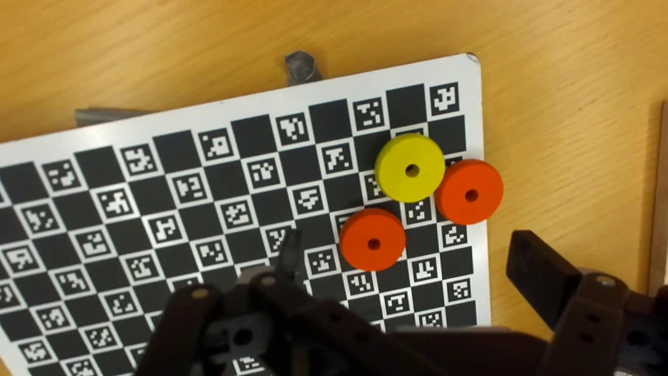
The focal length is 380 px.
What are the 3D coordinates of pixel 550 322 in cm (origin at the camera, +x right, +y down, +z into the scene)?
(7.4, 4.5, 13.2)

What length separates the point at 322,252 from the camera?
0.22 meters

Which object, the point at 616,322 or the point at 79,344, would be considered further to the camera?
the point at 79,344

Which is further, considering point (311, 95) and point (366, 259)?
point (366, 259)

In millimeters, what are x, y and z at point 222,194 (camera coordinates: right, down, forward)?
(-61, 2, 206)

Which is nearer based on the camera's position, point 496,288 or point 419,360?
point 419,360

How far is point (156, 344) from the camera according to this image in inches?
3.46

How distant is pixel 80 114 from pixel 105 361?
0.495 ft

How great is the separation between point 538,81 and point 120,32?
228mm

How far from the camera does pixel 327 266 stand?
0.23 metres

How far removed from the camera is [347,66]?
209mm

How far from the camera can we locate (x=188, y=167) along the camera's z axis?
0.654 ft

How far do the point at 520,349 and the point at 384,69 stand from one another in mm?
142

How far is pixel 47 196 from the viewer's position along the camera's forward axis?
0.652 feet

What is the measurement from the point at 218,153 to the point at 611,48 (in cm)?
22.6

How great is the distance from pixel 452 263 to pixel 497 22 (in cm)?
13.9

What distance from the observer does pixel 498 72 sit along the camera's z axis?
0.22 m

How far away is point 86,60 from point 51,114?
36 millimetres

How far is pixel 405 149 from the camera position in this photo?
19.6 centimetres

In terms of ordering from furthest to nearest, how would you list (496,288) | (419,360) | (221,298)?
(496,288)
(221,298)
(419,360)

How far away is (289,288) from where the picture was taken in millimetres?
111

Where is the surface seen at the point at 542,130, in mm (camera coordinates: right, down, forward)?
(123, -35, 227)

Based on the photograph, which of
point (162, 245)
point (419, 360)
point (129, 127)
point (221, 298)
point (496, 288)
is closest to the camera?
point (419, 360)
